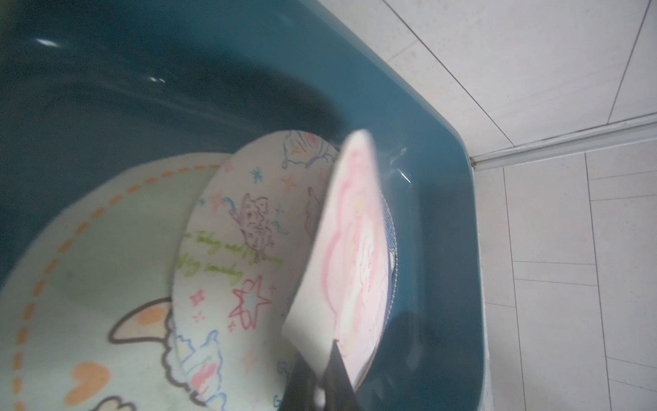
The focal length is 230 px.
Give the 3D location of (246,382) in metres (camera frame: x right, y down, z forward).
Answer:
(-0.038, 0.081, 0.117)

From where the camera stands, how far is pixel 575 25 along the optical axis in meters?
0.18

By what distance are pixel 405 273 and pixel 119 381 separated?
24.1cm

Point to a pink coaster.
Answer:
(355, 249)

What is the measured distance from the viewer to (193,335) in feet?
0.34

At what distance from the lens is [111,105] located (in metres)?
0.10

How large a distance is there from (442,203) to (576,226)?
16.36 inches

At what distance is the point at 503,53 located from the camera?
0.667ft

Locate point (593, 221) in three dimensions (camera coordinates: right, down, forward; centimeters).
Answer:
(51.6, 1.8, 43.4)

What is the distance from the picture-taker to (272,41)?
108mm

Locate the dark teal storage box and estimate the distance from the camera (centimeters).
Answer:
[426,142], 22.1 centimeters

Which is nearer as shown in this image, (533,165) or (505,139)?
(505,139)

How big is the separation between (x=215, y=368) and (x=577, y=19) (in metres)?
0.33

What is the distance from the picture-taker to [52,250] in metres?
0.09

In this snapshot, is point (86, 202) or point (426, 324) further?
point (426, 324)

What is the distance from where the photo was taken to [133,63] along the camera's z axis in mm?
106

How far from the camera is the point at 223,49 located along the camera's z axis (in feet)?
0.35

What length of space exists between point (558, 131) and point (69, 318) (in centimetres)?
62.9

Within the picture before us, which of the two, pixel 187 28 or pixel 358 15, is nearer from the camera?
pixel 187 28
